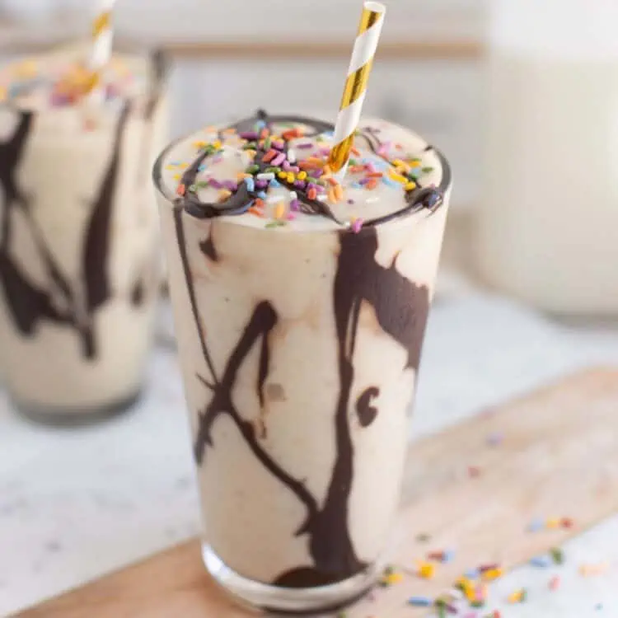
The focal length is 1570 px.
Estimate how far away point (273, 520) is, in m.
0.496
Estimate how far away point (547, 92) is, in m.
0.650
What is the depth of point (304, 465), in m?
0.484
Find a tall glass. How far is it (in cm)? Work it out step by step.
Location: (298, 381)
Edge pixels: (290, 117), (302, 607)
Size in pixels = sqrt((302 - 290)^2 + (607 - 117)^2) = 490 px
Real size: about 14.8 cm
Depth = focal length * real size / size in pixels = 1570 * 14.8 / 490 = 47.4 cm
